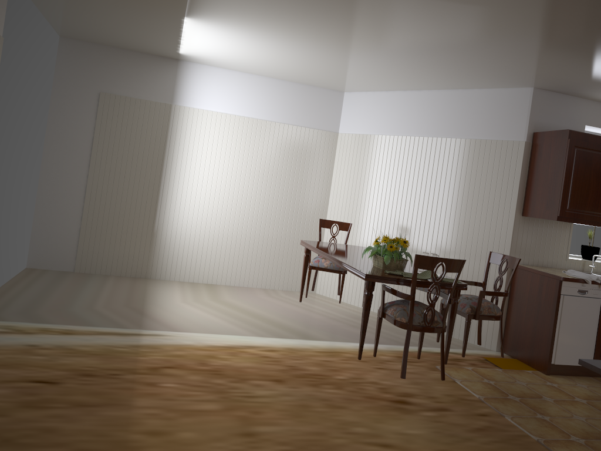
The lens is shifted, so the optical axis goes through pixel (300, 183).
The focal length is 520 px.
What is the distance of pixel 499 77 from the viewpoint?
4611 mm

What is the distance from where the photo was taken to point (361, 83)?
5.63 metres

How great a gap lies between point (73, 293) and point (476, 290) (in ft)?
12.3

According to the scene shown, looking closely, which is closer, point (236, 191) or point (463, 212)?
point (463, 212)

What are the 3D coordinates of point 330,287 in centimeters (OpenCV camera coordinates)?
(36, 122, 612)

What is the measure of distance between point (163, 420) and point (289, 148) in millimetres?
3916

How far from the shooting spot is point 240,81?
5.95m

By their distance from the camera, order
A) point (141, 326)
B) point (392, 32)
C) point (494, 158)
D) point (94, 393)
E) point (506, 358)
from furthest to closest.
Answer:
point (494, 158) → point (506, 358) → point (141, 326) → point (392, 32) → point (94, 393)

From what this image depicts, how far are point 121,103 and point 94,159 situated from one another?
67 cm

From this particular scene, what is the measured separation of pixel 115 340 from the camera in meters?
3.63

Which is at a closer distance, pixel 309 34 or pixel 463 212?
pixel 309 34

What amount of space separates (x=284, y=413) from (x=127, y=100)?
395 centimetres

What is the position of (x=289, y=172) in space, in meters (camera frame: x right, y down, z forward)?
(-0.14, -0.13, 6.12)

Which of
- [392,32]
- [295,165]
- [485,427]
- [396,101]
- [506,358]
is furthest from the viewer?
[295,165]

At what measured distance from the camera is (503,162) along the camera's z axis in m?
4.88

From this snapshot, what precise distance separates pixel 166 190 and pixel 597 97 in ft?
14.6

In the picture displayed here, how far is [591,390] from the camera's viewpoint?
13.1 feet

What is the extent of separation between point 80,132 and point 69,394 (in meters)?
3.45

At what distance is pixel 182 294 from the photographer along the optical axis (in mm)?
5244

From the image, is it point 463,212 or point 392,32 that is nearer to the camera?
point 392,32

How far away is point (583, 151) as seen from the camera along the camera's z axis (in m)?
4.39

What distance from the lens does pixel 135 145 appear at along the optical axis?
567 centimetres

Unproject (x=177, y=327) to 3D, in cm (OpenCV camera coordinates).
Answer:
(-98, 114, 413)
